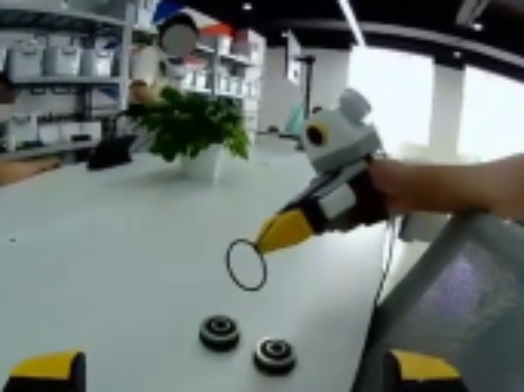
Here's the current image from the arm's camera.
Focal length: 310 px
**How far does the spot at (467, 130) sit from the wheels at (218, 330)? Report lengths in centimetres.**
about 594.8 cm

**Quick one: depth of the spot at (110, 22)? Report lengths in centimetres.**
about 209.6 cm

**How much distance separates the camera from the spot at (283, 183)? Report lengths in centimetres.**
about 106.6 cm

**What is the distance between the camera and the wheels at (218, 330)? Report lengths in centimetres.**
about 28.8 cm

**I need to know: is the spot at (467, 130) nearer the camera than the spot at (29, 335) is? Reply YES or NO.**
NO

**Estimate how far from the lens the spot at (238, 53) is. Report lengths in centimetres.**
about 436.6 cm

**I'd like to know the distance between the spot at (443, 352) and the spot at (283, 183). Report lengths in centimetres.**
about 87.3 cm

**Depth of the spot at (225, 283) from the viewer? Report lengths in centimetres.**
about 41.5 cm

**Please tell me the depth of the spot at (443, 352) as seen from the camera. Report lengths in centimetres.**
about 21.8 cm

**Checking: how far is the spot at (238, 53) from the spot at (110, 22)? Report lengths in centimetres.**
about 254.7 cm

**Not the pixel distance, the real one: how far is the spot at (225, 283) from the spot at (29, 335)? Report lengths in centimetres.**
about 27.2 cm

